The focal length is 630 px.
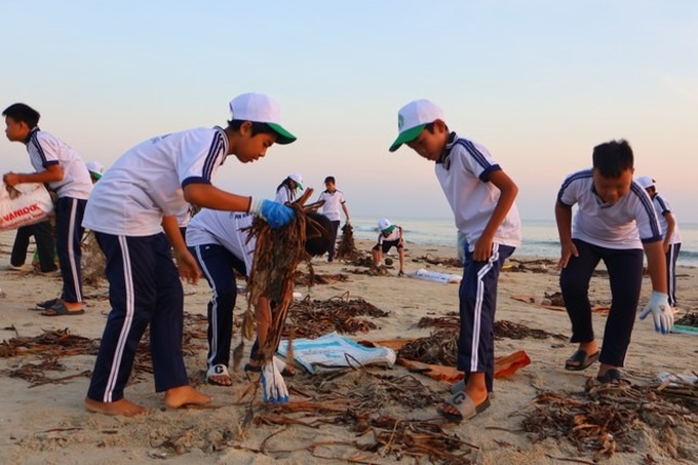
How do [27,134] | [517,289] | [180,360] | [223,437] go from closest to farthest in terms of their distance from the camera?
1. [223,437]
2. [180,360]
3. [27,134]
4. [517,289]

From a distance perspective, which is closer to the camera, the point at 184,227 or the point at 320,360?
the point at 320,360

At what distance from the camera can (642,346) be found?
5.85 m

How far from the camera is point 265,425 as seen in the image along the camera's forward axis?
10.5ft

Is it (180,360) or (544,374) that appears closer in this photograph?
(180,360)

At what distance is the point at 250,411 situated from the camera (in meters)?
3.17

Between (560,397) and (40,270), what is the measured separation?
26.9ft

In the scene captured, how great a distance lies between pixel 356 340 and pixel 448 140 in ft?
7.65

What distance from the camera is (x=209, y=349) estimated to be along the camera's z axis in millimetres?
4109

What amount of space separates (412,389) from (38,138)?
4.56 meters

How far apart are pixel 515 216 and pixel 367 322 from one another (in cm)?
285

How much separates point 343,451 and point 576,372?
96.5 inches

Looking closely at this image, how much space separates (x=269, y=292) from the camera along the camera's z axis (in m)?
3.44

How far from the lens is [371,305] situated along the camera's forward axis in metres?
7.32

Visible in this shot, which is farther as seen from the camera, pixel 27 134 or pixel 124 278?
pixel 27 134

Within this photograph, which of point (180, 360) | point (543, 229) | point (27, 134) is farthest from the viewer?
point (543, 229)

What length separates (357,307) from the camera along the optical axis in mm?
7043

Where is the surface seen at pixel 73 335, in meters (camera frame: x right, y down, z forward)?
(-2.27, 0.84, 5.16)

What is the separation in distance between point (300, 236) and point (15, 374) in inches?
84.8

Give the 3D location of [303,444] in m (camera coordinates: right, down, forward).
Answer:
(-0.22, 1.02, 3.00)

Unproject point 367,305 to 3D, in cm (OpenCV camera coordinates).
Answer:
(22, 84, 725)

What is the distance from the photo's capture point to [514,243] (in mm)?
3793

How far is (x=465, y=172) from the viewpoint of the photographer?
367 cm
